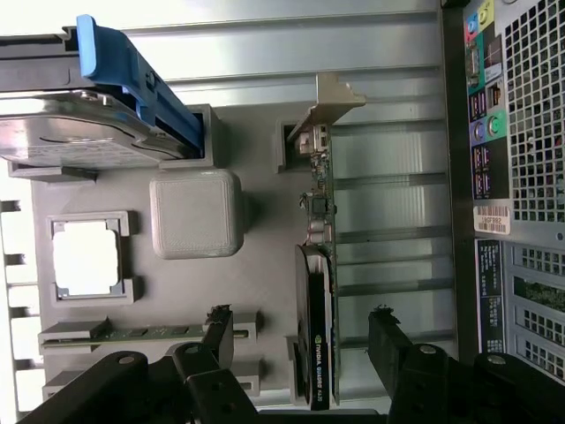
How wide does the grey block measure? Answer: 3.0 cm.
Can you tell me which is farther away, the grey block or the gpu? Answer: The gpu.
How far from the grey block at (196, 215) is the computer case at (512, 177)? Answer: 18.6 cm.
